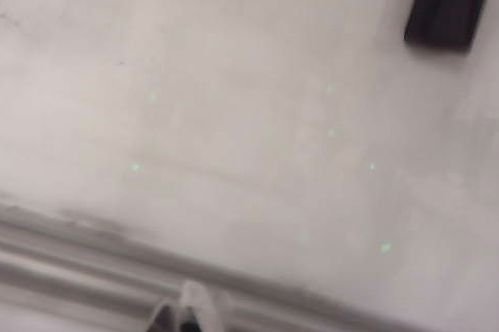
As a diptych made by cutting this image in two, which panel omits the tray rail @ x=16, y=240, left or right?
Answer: Right.
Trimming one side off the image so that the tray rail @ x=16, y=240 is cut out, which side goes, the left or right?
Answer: Left.
